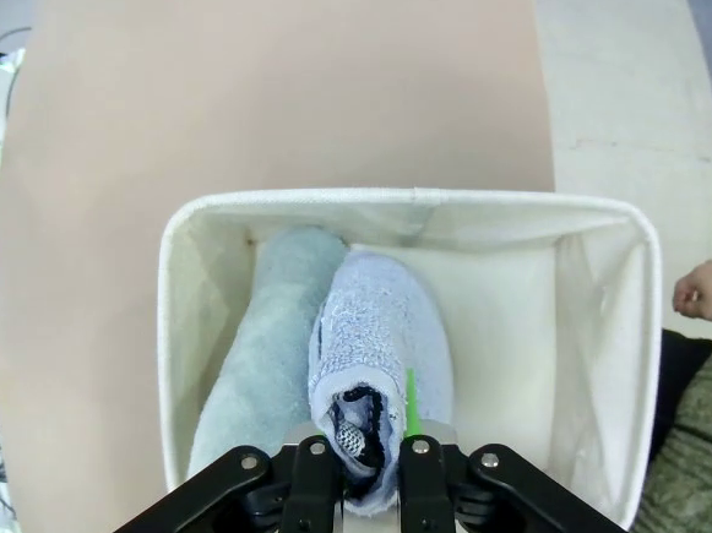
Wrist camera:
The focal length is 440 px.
1. How far away does the spot at pixel (188, 16) sit from the point where this was shot? Answer in a sentence.
The range from the camera to the spot at pixel (188, 16) is 0.39 meters.
2. Kindly provide the distance between the spot at pixel (378, 4) and the spot at pixel (599, 253). Answer in a sentence.
The spot at pixel (378, 4) and the spot at pixel (599, 253) sit about 0.30 meters from each other.
3. How much greater is the camera distance to the spot at pixel (378, 4) than to the spot at pixel (532, 222)? Answer in a sentence.
Along the optical axis, the spot at pixel (378, 4) lies beyond the spot at pixel (532, 222) by 0.12 meters.
4. Depth to the spot at pixel (599, 253), please. Use a full sentence.
The distance between the camera and the spot at pixel (599, 253) comes out to 0.27 meters.
5. Which has the larger depth value, the spot at pixel (184, 327) or the spot at pixel (287, 115)? Answer in a sentence.
Between the spot at pixel (184, 327) and the spot at pixel (287, 115), the greater distance from the camera belongs to the spot at pixel (287, 115).
